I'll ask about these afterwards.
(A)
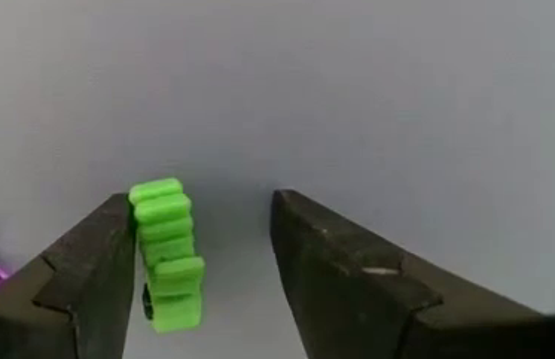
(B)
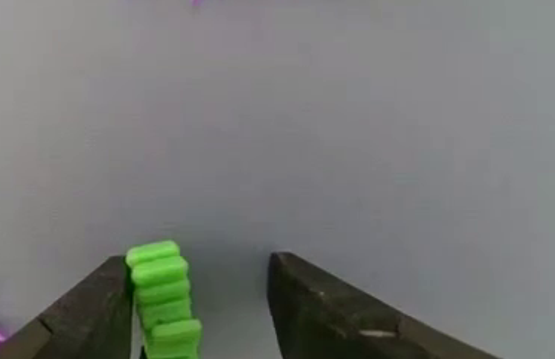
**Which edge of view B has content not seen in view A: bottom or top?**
top

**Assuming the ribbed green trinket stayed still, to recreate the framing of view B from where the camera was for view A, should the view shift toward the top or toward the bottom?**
toward the top

